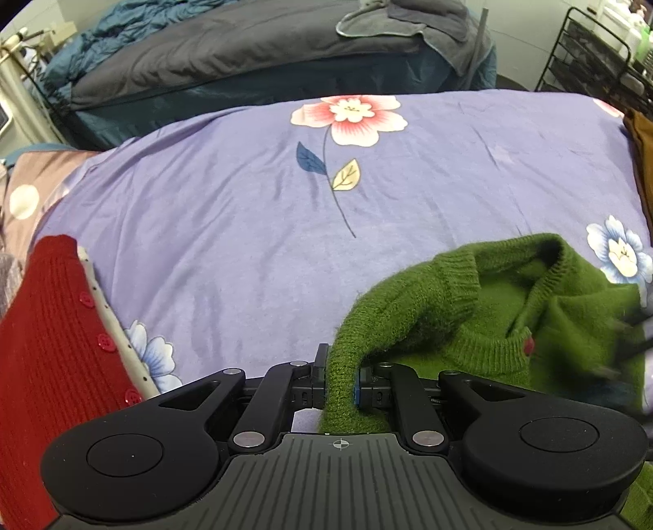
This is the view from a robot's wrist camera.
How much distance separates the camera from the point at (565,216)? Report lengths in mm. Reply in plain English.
The distance between the lens and the point at (565,216) is 296 millimeters.
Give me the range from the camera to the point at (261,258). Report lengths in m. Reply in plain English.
In this image, the depth of the point at (261,258) is roughly 0.284 meters.
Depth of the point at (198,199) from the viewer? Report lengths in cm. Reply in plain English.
From the lens, the point at (198,199) is about 31.8 centimeters away.
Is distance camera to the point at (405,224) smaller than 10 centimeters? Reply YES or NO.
NO
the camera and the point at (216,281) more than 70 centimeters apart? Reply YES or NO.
NO
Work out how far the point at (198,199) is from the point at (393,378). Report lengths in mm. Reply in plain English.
Straight-line distance, the point at (198,199) to the point at (393,378): 311 millimeters.
